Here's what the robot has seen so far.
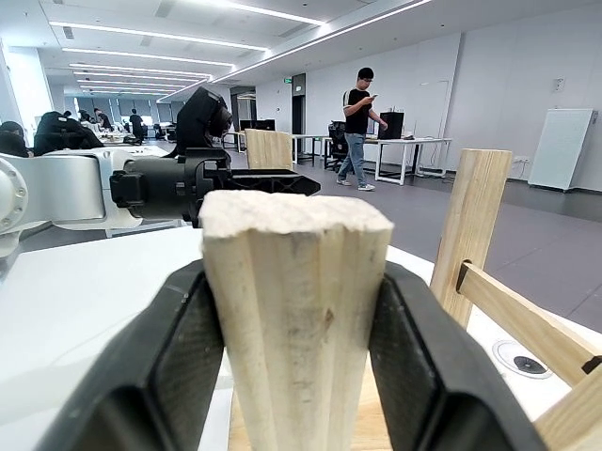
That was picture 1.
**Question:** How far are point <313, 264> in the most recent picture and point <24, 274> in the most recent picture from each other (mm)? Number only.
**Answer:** 665

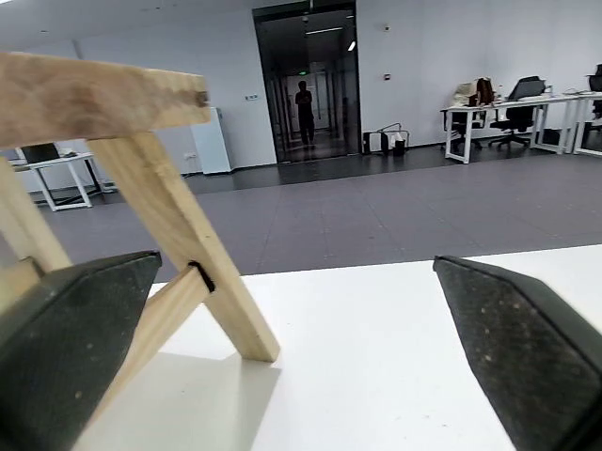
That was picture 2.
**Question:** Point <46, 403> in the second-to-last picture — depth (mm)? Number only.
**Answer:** 265

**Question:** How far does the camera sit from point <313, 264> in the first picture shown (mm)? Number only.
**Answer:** 69

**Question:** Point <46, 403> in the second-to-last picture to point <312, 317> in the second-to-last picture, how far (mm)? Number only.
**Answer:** 336

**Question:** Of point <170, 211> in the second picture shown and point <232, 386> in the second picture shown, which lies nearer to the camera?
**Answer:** point <170, 211> in the second picture shown

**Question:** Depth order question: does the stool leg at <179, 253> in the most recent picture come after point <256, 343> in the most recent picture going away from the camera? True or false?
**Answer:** false

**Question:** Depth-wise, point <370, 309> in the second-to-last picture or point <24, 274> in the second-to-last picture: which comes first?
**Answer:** point <370, 309> in the second-to-last picture

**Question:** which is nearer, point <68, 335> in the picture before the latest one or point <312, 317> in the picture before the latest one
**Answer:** point <312, 317> in the picture before the latest one

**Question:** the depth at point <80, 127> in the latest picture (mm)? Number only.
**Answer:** 114

